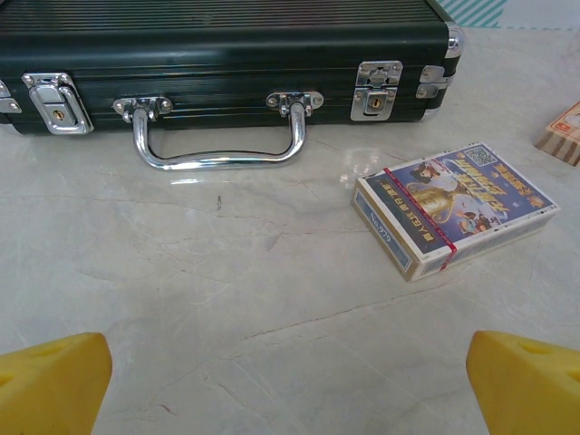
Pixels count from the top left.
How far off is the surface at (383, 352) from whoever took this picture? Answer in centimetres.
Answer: 15.2 centimetres
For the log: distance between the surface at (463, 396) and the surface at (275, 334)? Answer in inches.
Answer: 3.1 inches
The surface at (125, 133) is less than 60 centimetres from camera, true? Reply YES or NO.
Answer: YES
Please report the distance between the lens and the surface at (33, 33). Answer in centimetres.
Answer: 20.2 centimetres
